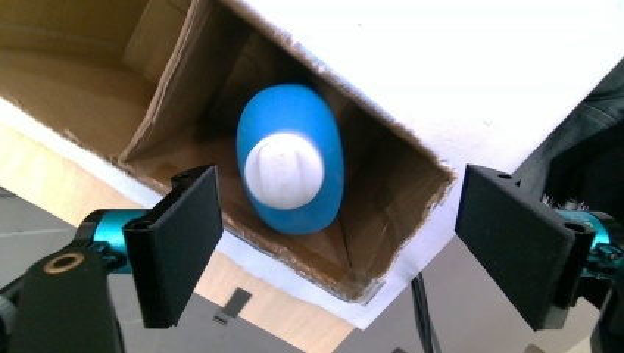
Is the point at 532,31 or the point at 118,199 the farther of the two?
the point at 118,199

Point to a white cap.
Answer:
(290, 171)

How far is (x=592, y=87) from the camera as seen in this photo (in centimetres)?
30.7

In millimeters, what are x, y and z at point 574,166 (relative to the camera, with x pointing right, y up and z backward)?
(342, 13, -412)

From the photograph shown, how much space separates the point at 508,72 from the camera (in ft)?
0.99

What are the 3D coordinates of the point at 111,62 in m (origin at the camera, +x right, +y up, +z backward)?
(-0.176, 0.100, -0.277)

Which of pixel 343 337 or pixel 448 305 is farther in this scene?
pixel 448 305

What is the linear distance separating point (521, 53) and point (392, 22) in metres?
0.13

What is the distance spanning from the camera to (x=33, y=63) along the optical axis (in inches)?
7.35

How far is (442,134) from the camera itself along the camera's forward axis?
12.67 inches

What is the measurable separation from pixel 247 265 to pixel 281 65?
223 mm

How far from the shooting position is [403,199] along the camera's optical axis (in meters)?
0.20

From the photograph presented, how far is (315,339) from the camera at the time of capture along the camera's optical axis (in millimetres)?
407

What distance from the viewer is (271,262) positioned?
1.204 feet

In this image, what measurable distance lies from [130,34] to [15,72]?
0.461 feet

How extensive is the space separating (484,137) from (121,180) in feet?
1.25

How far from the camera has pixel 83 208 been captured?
0.35m

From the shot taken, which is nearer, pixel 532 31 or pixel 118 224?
pixel 118 224
